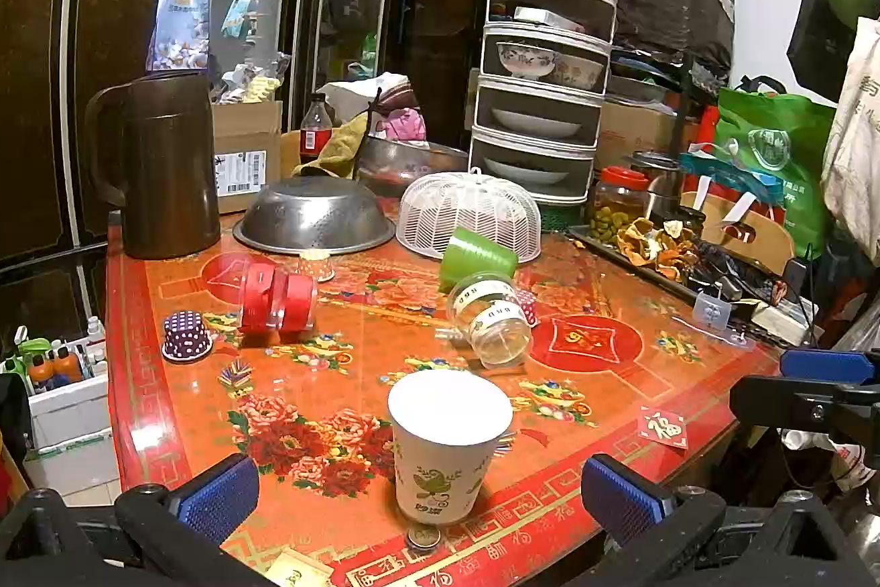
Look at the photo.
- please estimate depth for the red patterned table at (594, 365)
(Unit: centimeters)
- 49.1 centimeters
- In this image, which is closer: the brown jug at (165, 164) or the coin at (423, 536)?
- the coin
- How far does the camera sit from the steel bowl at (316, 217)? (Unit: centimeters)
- 67.9 centimeters
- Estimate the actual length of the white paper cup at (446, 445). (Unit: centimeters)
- 9.2 centimeters
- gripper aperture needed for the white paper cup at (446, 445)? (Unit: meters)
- 0.058 meters
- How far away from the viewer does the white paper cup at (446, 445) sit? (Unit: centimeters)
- 25.3 centimeters
